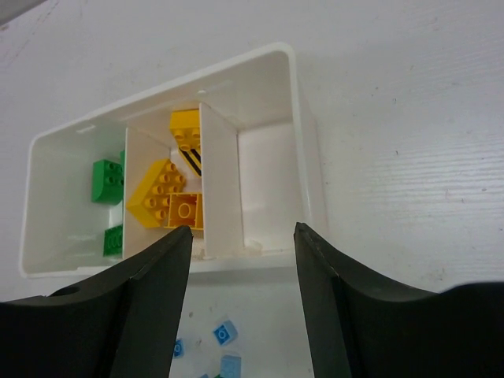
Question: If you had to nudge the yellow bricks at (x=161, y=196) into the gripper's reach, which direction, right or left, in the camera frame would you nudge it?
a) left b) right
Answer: b

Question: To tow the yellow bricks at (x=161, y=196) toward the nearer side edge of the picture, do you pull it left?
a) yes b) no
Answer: a

